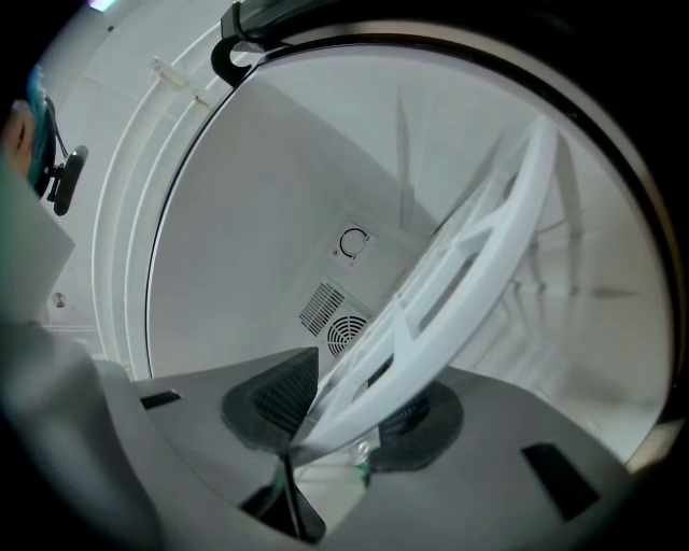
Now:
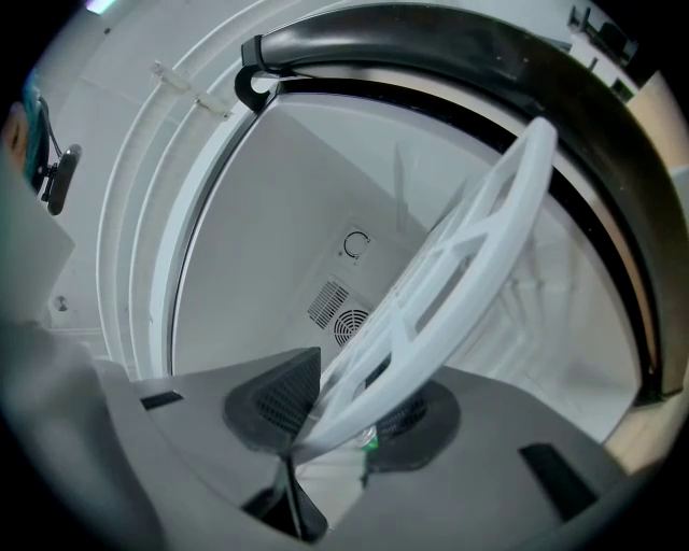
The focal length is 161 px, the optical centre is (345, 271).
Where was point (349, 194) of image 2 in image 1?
[345, 184]
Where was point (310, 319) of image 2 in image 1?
[302, 324]
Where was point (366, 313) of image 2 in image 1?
[364, 320]
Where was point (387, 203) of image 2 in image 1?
[388, 191]
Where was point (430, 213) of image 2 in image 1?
[442, 201]
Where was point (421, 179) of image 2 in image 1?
[435, 146]
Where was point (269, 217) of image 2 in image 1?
[248, 207]
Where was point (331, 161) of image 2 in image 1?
[321, 140]
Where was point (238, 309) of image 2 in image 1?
[218, 313]
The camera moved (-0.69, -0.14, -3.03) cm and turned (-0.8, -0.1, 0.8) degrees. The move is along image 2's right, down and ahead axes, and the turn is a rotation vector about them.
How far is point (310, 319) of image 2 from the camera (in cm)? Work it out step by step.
Same point in image 1: (302, 324)
Lens distortion: small
With the camera's turn undone = (302, 324) rotated by (0.8, 0.1, -0.8) degrees = (303, 322)
Shift in x = 303 - 310 = -7 px, too small to triangulate
Depth by eye ≈ 30.1 cm
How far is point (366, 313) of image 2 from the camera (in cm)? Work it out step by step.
Same point in image 1: (364, 320)
Lens distortion: small
With the camera's turn undone = (364, 320) rotated by (0.8, 0.1, -0.8) degrees = (365, 317)
Shift in y = 317 - 313 = 4 px, too small to triangulate
Depth by eye ≈ 25.9 cm
